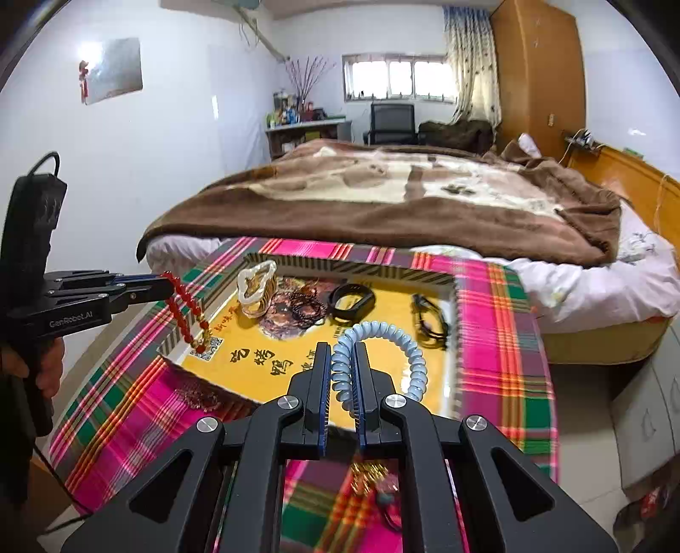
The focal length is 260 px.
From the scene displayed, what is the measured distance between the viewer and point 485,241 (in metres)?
0.574

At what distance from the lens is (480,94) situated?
1687 mm

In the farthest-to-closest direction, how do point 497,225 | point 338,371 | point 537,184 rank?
point 537,184
point 497,225
point 338,371

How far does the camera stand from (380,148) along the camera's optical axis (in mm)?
1600

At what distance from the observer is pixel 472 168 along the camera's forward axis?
1.220 metres

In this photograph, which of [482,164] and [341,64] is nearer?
[482,164]

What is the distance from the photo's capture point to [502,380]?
0.758 ft

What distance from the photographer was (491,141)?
71.87 inches

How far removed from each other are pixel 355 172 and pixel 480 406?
0.931 meters

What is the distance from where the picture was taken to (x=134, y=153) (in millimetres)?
998

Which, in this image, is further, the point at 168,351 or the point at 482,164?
the point at 482,164

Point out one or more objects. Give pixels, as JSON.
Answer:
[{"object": "pale blue coil bracelet", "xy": [400, 340]}, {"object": "yellow-floored tray", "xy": [451, 294]}]

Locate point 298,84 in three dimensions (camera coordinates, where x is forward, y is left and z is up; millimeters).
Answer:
(2130, 419, 2120)

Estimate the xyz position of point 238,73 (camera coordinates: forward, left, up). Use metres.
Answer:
(1.562, 0.849, 1.813)

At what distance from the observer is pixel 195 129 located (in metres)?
1.374

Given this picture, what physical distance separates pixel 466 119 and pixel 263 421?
2.736 m

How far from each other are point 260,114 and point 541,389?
105.57 inches

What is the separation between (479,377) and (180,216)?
83.3cm
